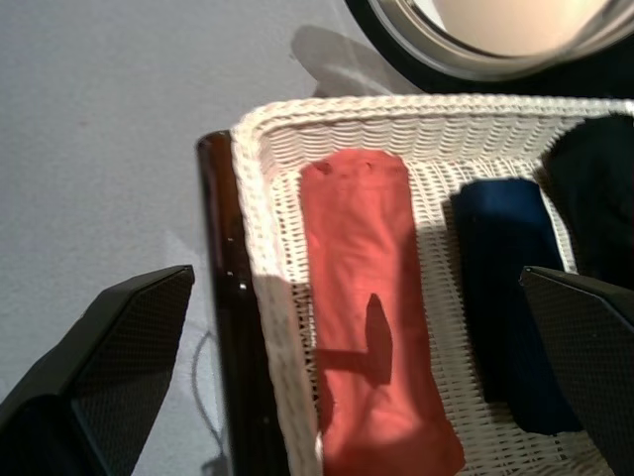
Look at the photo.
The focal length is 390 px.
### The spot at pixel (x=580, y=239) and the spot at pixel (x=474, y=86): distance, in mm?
188 millimeters.

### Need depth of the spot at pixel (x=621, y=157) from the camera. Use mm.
344 millimeters.

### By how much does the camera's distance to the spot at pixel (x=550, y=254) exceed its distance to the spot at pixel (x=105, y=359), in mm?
255 millimeters.

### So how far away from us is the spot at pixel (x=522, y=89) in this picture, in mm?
396 millimeters.

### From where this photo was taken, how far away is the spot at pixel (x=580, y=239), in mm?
369 millimeters.

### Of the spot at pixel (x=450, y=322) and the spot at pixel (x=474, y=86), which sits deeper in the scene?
The spot at pixel (x=474, y=86).

